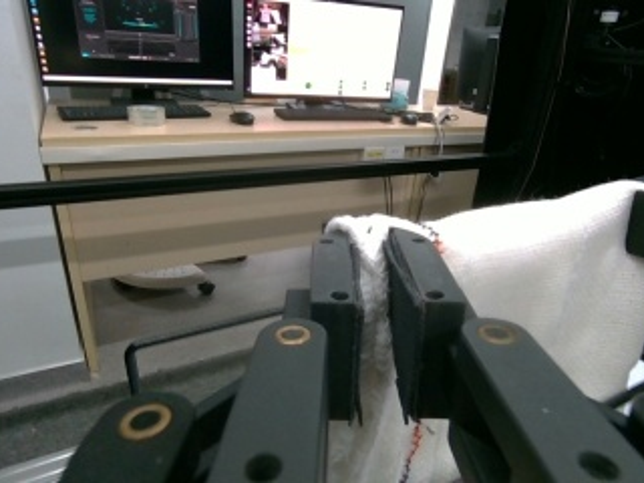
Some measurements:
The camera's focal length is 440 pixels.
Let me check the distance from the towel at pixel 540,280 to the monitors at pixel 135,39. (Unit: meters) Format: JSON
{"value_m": 1.57}

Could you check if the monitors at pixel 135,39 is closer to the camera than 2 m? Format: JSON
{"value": true}

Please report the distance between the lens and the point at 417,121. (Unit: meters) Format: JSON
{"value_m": 1.64}

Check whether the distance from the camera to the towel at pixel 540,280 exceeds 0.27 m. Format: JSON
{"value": false}

